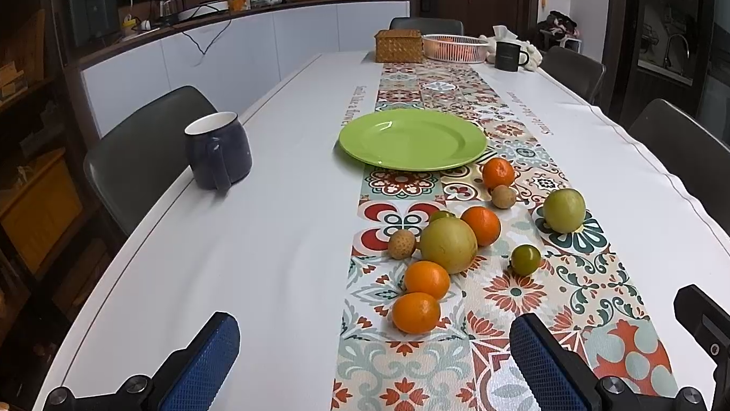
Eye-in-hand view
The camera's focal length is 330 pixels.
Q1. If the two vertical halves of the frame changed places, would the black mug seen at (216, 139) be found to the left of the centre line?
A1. no

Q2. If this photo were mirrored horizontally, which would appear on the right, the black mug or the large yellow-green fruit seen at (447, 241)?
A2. the black mug

